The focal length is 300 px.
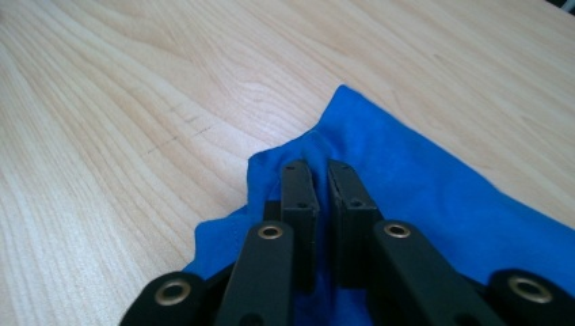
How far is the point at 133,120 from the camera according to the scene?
0.162 metres

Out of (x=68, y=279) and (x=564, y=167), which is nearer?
(x=68, y=279)

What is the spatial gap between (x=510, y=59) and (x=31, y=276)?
336mm

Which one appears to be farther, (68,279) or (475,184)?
(475,184)

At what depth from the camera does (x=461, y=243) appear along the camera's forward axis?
138mm

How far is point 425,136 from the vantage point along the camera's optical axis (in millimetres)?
182

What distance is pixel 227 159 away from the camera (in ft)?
0.515

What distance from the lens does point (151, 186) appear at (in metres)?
0.143

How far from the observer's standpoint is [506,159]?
0.182 m

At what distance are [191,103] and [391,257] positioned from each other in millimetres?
147

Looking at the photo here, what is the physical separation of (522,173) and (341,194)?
0.521ft

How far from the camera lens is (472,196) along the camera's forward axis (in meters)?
0.158

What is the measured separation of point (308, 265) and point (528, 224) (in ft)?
0.440

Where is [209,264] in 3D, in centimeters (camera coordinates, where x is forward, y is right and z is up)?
(10.3, -2.7, -3.5)

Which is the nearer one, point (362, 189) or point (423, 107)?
point (362, 189)

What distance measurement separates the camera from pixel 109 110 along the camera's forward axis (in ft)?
0.536

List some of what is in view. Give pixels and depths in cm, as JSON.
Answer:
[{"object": "blue cloth", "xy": [435, 197], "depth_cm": 15.6}]

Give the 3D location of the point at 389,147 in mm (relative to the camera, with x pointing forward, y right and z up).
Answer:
(169, 59, 9)
